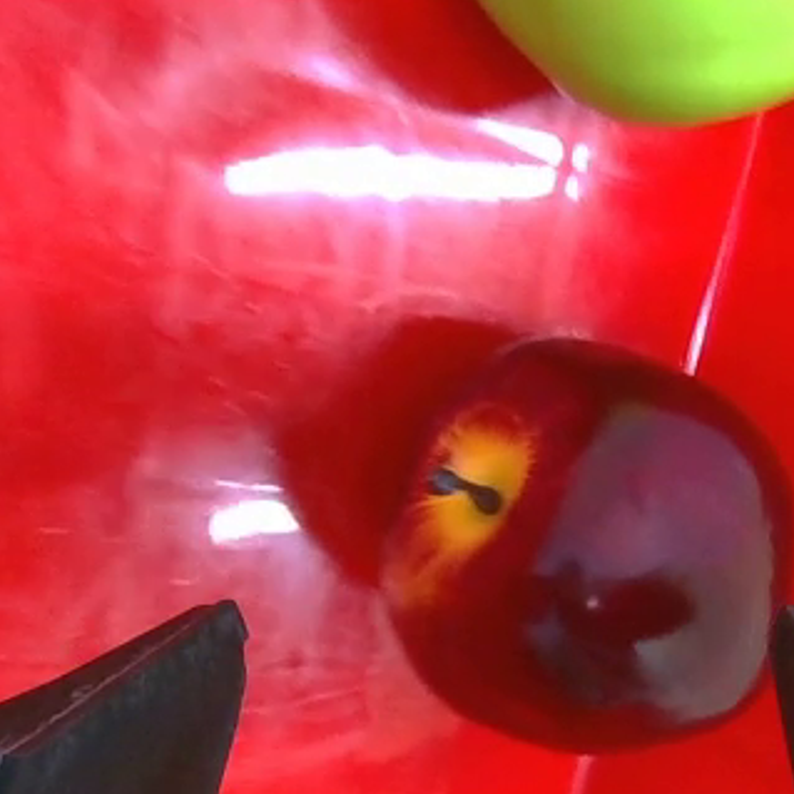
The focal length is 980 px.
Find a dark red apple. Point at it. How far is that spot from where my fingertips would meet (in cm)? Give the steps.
Where the fingertips would meet: pixel (506, 625), depth ≈ 14.9 cm
Dark red apple: pixel (591, 543), depth ≈ 15.5 cm
Ahead = object depth - fingertip depth = 15.5 - 14.9 = 0.6 cm
Right of the fingertips ≈ 1.3 cm
Down from the fingertips ≈ -1.2 cm
Total distance = √(ahead² + right² + down²) = √(0.6² + 1.3² + (-1.2)²) = 1.9 cm
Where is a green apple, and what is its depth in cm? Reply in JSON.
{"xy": [663, 13], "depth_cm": 13.9}
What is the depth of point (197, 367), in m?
0.18
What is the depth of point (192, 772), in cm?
13.1
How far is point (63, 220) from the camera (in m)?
0.17
